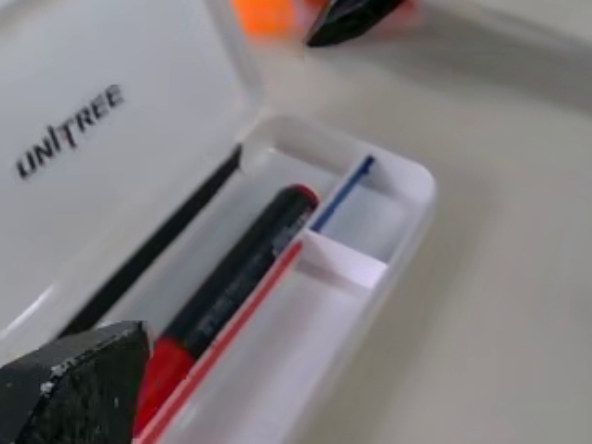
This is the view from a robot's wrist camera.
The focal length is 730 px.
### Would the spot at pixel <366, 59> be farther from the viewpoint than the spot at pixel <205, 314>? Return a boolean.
True

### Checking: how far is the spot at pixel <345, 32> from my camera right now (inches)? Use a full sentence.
Seen from the camera, the spot at pixel <345, 32> lies at a depth of 15.8 inches.

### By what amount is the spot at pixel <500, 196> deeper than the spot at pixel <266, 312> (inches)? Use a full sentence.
The depth offset of the spot at pixel <500, 196> relative to the spot at pixel <266, 312> is 2.3 inches.

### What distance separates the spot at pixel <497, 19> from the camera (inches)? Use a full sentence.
Relative to the camera, the spot at pixel <497, 19> sits at a depth of 17.4 inches.

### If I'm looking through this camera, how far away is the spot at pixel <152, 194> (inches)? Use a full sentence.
The distance between the lens and the spot at pixel <152, 194> is 11.3 inches.

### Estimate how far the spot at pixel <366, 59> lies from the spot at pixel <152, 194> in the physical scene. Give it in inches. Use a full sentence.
The actual distance between the spot at pixel <152, 194> and the spot at pixel <366, 59> is close to 6.4 inches.

